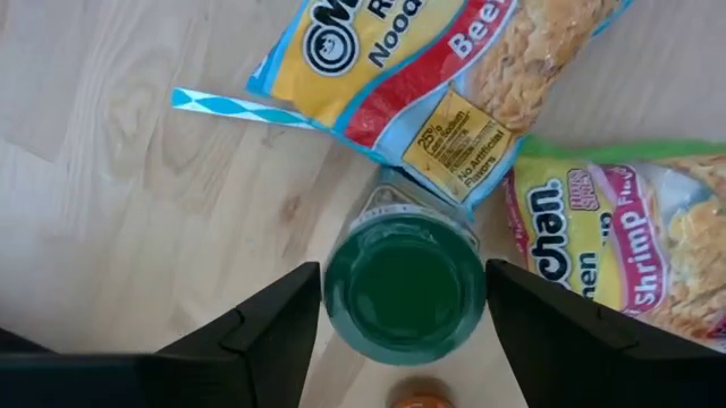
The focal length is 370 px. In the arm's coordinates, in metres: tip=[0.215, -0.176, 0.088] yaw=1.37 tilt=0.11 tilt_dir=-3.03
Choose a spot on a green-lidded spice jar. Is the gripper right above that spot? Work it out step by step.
Green-lidded spice jar: at (405, 288)
Where the gripper would land: (400, 271)
Gap right in the picture ~ 0.000 m
Gap up in the picture ~ 0.005 m (as if seen from straight overhead; perspective puts the point's pixel below the landing spot)
Picture right, in the arm's axes = (cos(yaw), sin(yaw)) = (cos(1.37), sin(1.37)) = (0.199, 0.980)
Picture up, in the arm's axes = (-sin(yaw), cos(yaw)) = (-0.980, 0.199)
Move = gap right * picture right + gap up * picture up = 0.000 * (0.199, 0.980) + 0.005 * (-0.980, 0.199) = (-0.005, 0.001) m
Target = tip + move = (0.215, -0.176) + (-0.005, 0.001) = (0.210, -0.175) m
Distance to move = sqrt((-0.005)**2 + 0.001**2) = 0.005 m
Lined up (within 0.02 m)? 0.005 < 0.02, so yes
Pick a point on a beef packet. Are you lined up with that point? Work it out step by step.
Beef packet: at (455, 68)
Where the gripper would land: (400, 271)
Gap right in the picture ~ 0.022 m
Gap up in the picture ~ 0.063 m
Picture right, in the arm's axes = (cos(yaw), sin(yaw)) = (cos(1.37), sin(1.37)) = (0.199, 0.980)
Picture up, in the arm's axes = (-sin(yaw), cos(yaw)) = (-0.980, 0.199)
Move = gap right * picture right + gap up * picture up = 0.022 * (0.199, 0.980) + 0.063 * (-0.980, 0.199) = (-0.057, 0.034) m
Target = tip + move = (0.215, -0.176) + (-0.057, 0.034) = (0.158, -0.142) m
Distance to move = sqrt((-0.057)**2 + 0.034**2) = 0.066 m
Lined up (within 0.02 m)? 0.066 >= 0.02, so no
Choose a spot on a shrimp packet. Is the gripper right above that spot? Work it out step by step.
Shrimp packet: at (619, 255)
Where the gripper would land: (400, 271)
Gap right in the picture ~ 0.091 m
Gap up in the picture ~ -0.010 m (as if seen from straight overhead; perspective puts the point's pixel above the landing spot)
Picture right, in the arm's axes = (cos(yaw), sin(yaw)) = (cos(1.37), sin(1.37)) = (0.199, 0.980)
Picture up, in the arm's axes = (-sin(yaw), cos(yaw)) = (-0.980, 0.199)
Move = gap right * picture right + gap up * picture up = 0.091 * (0.199, 0.980) + (-0.010) * (-0.980, 0.199) = (0.028, 0.087) m
Target = tip + move = (0.215, -0.176) + (0.028, 0.087) = (0.243, -0.089) m
Distance to move = sqrt(0.028**2 + 0.087**2) = 0.091 m
Lined up (within 0.02 m)? 0.091 >= 0.02, so no
